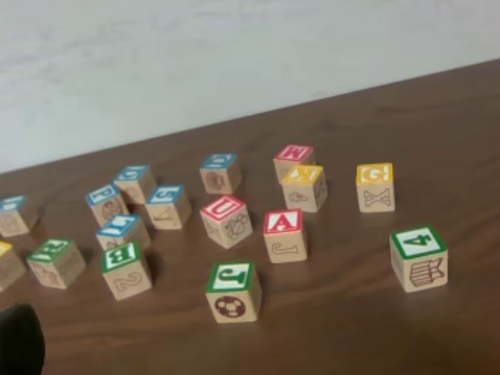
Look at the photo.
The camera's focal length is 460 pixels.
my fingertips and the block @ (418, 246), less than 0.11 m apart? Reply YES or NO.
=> NO.
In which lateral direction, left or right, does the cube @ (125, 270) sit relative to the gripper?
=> Left.
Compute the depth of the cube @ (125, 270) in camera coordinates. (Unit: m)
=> 0.354 m.
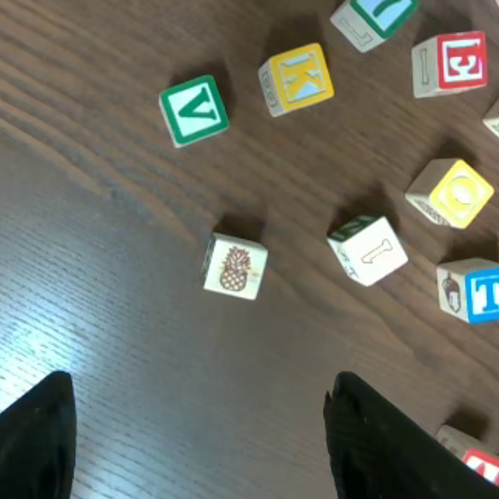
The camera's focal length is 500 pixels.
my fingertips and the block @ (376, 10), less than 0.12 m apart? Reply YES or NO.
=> NO.
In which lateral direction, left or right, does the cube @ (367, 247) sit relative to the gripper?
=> Right.
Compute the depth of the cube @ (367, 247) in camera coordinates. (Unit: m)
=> 0.284 m.
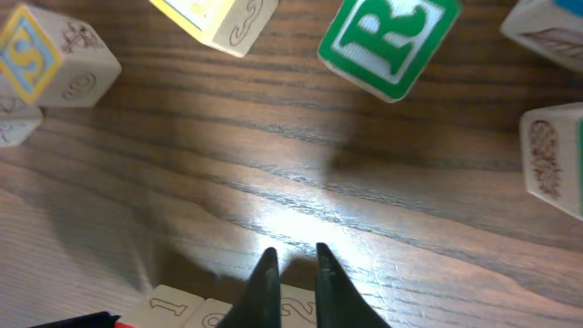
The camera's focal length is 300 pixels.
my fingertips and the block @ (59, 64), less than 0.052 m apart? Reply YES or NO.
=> NO.
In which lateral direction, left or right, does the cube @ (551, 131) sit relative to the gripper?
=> Right.
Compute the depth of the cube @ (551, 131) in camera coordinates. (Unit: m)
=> 0.087 m.
